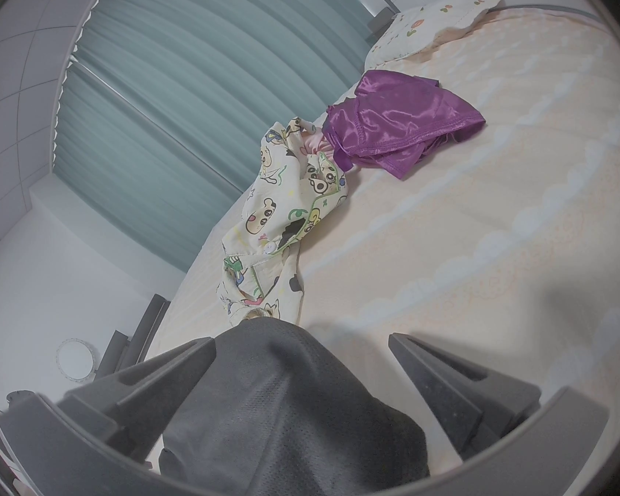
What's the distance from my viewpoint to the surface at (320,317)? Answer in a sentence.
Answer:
Measured from the camera, the surface at (320,317) is 15.6 cm away.
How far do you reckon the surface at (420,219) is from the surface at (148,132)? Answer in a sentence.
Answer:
A straight line from the surface at (420,219) to the surface at (148,132) would be 203.1 cm long.
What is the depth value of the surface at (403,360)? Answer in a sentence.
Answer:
From the viewpoint of this photo, the surface at (403,360) is 8.0 cm away.
